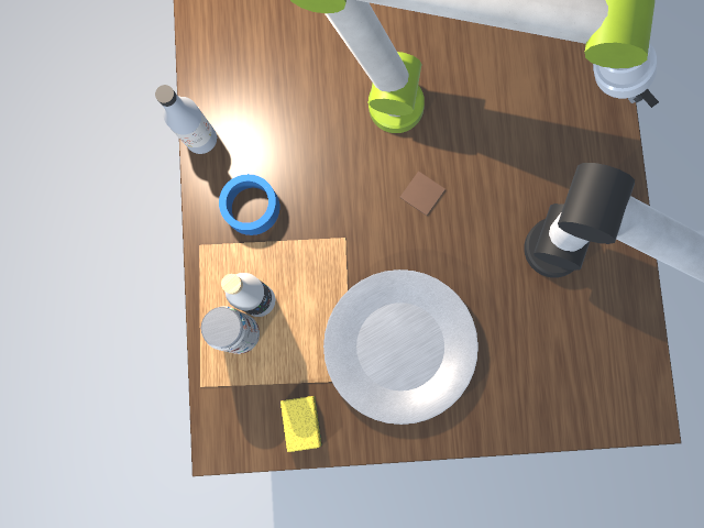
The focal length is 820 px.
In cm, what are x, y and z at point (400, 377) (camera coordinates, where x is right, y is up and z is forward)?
(8.5, -19.8, 142.5)

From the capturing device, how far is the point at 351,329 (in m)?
1.440

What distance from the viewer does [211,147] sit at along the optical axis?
59.68 inches

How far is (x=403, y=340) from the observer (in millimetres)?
1435

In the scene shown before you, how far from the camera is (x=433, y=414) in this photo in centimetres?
139.4

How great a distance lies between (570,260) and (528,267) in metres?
0.156

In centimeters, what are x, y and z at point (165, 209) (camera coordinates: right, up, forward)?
(-50.1, 14.6, 220.3)

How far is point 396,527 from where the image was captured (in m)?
2.035

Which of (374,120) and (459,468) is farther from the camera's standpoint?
(459,468)

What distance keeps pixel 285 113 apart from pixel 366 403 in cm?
55.0

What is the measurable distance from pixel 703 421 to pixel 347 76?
1250 mm

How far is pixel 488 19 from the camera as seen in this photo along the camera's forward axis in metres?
1.030

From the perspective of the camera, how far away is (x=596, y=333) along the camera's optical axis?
1.420 meters

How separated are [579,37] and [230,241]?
2.384 ft

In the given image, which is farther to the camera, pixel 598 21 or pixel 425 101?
pixel 425 101

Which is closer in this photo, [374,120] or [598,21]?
[598,21]

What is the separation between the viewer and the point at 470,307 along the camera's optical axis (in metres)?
1.442
